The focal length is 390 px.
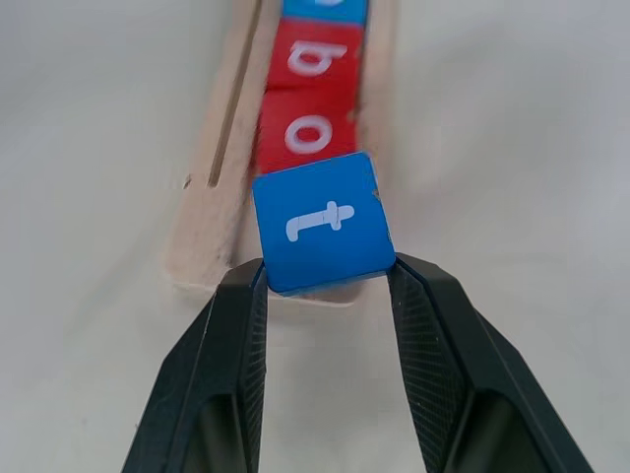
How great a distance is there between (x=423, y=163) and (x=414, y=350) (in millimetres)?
81

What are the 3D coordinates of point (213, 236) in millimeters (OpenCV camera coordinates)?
(-30, 0, 121)

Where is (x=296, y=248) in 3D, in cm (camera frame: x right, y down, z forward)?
(-0.3, 0.3, 9.3)

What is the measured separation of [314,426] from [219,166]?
0.09 m

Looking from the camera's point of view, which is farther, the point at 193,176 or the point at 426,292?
the point at 193,176

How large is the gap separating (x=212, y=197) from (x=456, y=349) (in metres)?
0.09

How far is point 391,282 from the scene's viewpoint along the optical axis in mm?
98

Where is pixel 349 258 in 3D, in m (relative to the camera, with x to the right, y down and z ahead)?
(0.009, 0.005, 0.091)

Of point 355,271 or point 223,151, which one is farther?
point 223,151

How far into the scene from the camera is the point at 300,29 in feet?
0.46

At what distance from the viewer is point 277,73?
0.440 feet

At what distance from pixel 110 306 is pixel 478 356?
114 mm

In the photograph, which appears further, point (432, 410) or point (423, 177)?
point (423, 177)

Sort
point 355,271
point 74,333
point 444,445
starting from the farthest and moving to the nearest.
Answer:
point 74,333
point 355,271
point 444,445

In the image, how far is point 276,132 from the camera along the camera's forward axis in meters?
0.13

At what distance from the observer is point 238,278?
8.4cm

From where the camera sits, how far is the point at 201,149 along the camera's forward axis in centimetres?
13.2

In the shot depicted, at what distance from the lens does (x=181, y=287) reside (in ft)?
0.40

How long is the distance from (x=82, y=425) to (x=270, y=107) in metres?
0.12

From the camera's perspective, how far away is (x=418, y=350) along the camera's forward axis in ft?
0.25

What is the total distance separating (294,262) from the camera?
0.09m

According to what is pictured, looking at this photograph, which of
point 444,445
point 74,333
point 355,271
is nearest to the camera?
point 444,445

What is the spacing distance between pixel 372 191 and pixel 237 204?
1.88 inches
